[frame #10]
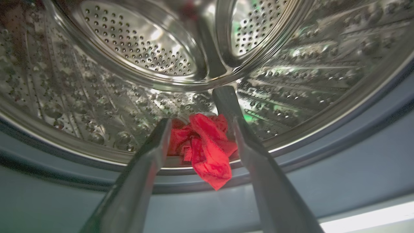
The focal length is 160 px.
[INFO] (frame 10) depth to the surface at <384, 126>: 14.8 cm
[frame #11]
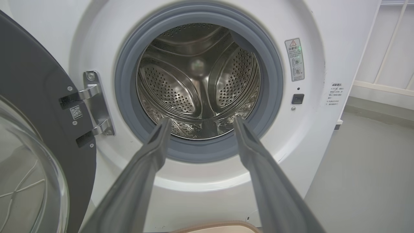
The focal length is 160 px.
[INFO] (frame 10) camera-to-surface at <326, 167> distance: 18.1 cm
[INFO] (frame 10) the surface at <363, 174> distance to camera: 15.2 cm
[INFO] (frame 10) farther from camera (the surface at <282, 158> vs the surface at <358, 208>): the surface at <282, 158>
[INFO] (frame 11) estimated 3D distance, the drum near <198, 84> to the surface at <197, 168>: 39.9 cm
